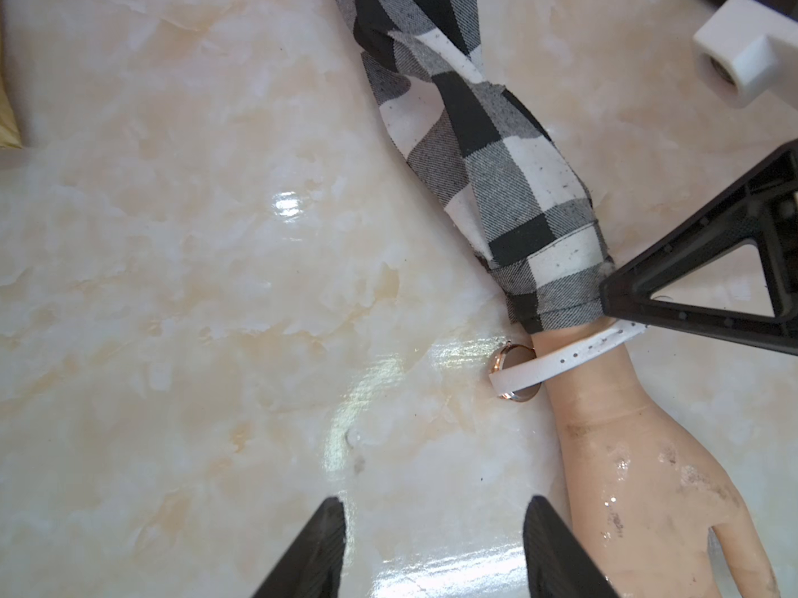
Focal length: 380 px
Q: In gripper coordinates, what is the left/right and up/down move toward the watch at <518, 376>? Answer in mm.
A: Right 39 mm, down 29 mm.
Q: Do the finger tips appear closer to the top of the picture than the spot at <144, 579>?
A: Yes.
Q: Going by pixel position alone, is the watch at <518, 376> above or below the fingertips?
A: Above.
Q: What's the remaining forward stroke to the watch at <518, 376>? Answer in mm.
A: 91 mm.
